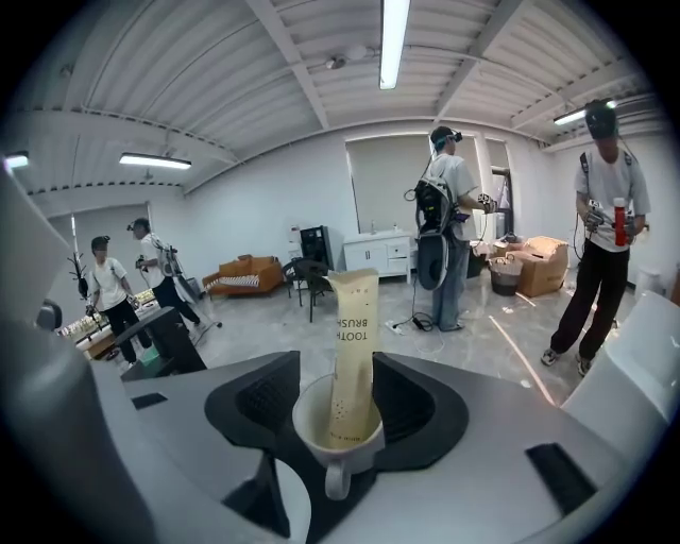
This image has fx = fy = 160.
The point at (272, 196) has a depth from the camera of 2.75 metres.
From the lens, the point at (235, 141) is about 2.06 metres away.
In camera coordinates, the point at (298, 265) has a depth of 1.76 metres.
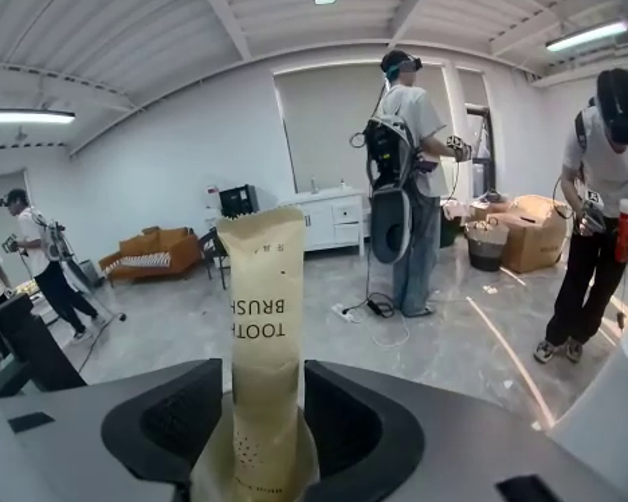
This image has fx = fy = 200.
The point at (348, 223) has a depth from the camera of 2.43 metres.
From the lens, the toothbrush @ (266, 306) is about 0.10 metres away.
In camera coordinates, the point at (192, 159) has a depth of 2.41 metres.
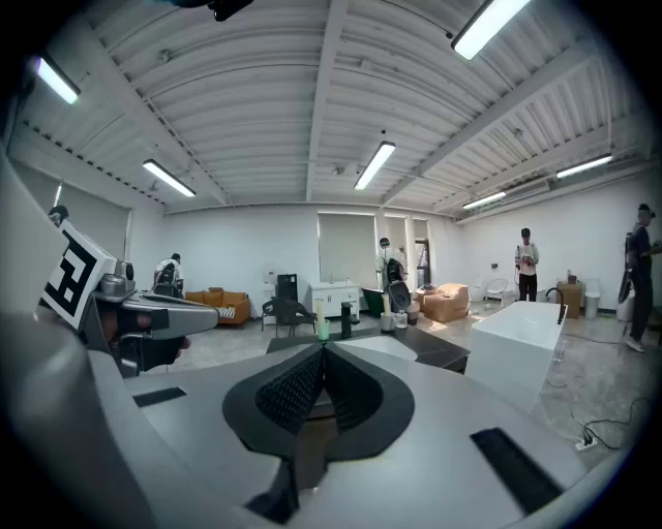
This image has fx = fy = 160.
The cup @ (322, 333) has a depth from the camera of 0.76 metres.
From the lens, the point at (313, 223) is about 3.63 metres away.
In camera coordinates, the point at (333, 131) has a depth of 1.69 metres.
